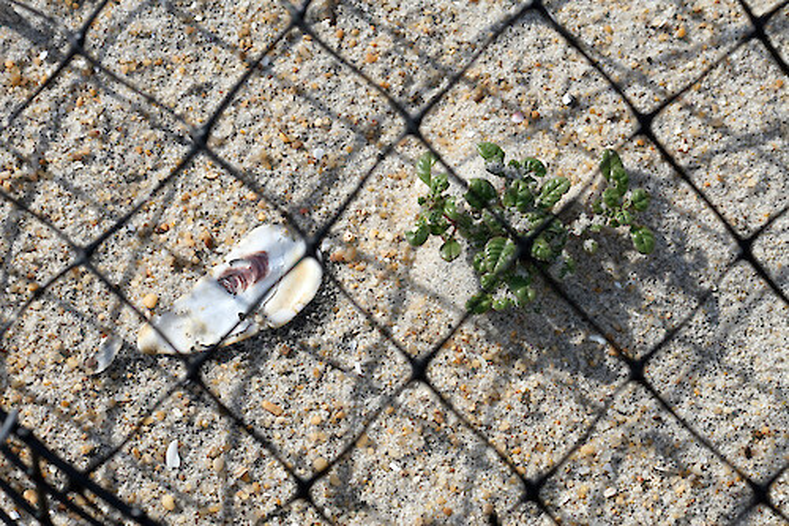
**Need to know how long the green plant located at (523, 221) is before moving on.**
85 millimeters

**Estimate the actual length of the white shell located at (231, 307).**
72 millimeters

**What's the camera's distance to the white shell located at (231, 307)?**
462 millimeters

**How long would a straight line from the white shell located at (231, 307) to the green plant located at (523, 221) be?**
112 millimeters

